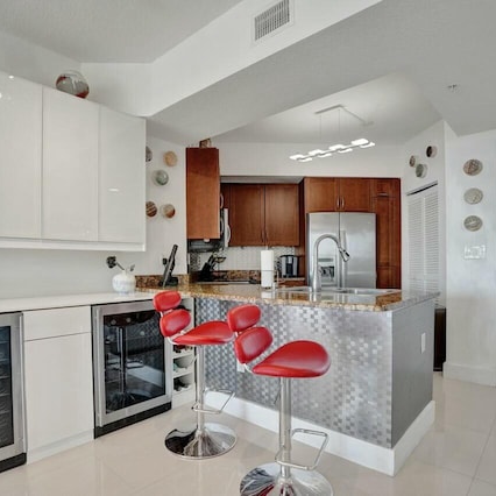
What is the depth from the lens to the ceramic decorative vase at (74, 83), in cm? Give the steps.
Edges: (56, 79), (89, 90)
Real size parallel to the image plane ~ 27.0 cm
Size in pixels = sqrt((89 - 56)**2 + (90 - 79)**2) = 35 px
Focal length ~ 350 px
Distance from the camera = focal length * real size / size in pixels = 350 * 27.0 / 35 = 270.0 cm
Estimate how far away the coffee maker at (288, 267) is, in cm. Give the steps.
Edges: (288, 254), (288, 278)
Real size parallel to the image plane ~ 34.9 cm
Size in pixels = 278 - 254 = 24 px
Distance from the camera = focal length * real size / size in pixels = 350 * 34.9 / 24 = 509.0 cm
